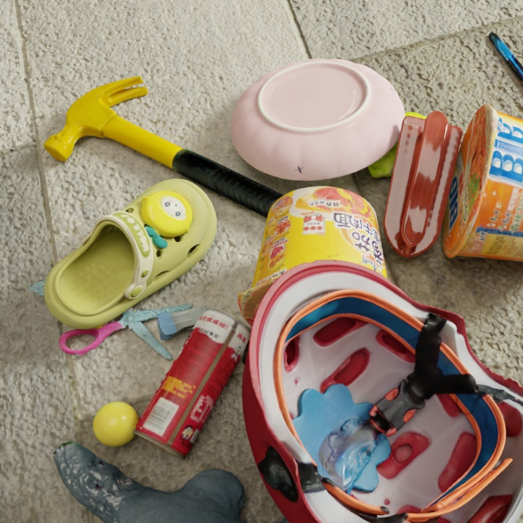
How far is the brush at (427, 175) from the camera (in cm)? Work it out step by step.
Edge pixels: (436, 111), (406, 257)
True span parallel to the image plane ~ 15.1 cm
Span in pixels = sqrt((436 - 406)**2 + (257 - 111)**2) = 149 px
Focal length ~ 670 px
Depth = focal length * true span / span in pixels = 670 * 15.1 / 149 = 67.9 cm
